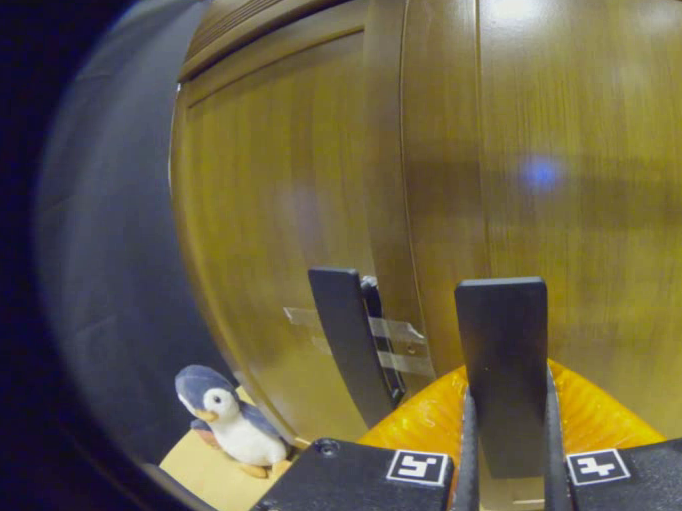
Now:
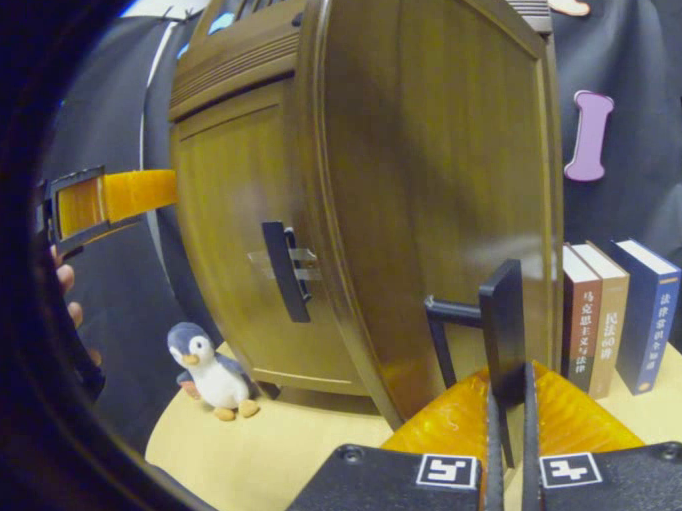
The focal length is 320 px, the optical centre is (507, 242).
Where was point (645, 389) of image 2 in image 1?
out of view
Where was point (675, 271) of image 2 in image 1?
out of view
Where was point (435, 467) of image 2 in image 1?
on the gripper
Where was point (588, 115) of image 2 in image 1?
out of view
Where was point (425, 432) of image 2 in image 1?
on the gripper
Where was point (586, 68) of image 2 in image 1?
out of view
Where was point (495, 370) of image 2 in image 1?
on the gripper
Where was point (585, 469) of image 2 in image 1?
on the gripper
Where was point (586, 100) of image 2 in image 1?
out of view
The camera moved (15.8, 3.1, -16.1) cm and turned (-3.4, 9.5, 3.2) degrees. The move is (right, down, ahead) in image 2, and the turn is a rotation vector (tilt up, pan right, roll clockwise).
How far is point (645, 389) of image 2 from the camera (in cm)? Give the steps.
Same point in image 1: out of view, so can't triangulate
Estimated depth ≈ 47.5 cm
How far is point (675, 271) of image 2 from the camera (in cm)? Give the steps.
Same point in image 1: out of view, so can't triangulate
Estimated depth ≈ 38.4 cm
